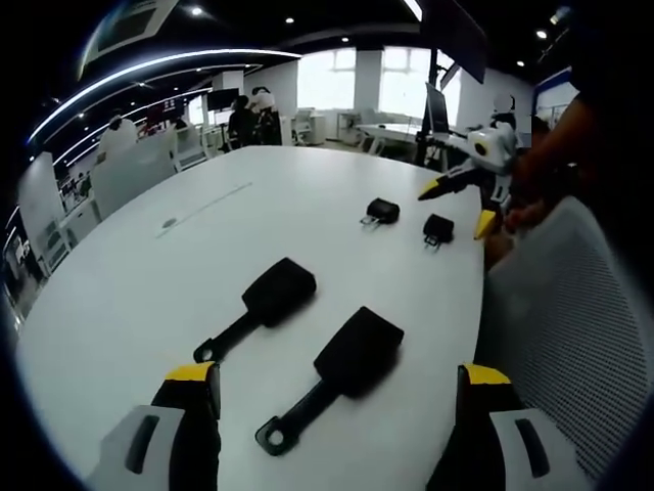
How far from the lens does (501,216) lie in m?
0.25

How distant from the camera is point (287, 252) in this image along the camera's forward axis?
0.30 metres

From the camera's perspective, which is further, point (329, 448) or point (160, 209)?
point (160, 209)

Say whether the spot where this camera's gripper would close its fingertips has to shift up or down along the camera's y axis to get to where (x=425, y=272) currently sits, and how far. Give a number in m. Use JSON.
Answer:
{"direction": "up", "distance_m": 0.044}

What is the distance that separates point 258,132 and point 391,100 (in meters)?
3.00

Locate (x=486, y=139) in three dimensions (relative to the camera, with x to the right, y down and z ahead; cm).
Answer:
(22.1, -18.1, 22.6)

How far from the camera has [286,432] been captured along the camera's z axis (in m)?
0.13

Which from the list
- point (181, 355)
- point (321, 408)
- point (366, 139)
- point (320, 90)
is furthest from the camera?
point (320, 90)

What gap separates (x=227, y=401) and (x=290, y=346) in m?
0.09

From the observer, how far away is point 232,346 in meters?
0.19

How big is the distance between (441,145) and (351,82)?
465.1 cm

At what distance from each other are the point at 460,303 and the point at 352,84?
17.604ft

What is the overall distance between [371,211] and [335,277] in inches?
6.41

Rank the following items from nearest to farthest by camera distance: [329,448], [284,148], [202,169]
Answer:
[329,448], [202,169], [284,148]

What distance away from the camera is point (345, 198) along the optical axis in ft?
1.45

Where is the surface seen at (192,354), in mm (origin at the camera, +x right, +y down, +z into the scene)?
(-154, 98, 176)

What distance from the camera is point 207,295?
9.42 inches

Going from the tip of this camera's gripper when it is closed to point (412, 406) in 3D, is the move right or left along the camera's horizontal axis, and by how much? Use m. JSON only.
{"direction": "right", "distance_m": 0.061}

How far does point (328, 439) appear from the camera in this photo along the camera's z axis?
0.13 m

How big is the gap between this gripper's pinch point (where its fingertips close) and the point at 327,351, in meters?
0.06

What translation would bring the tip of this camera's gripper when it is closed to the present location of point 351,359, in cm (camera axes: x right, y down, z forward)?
(0.7, 2.1, 4.8)

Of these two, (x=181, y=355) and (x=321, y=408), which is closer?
(x=321, y=408)

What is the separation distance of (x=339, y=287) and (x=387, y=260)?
84 mm

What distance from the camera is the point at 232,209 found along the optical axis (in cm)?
41.6

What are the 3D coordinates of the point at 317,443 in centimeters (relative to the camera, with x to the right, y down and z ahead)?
(-1.6, 14.4, 12.7)

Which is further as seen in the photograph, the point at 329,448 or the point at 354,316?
the point at 354,316

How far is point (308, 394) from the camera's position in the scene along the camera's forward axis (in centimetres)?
15.5
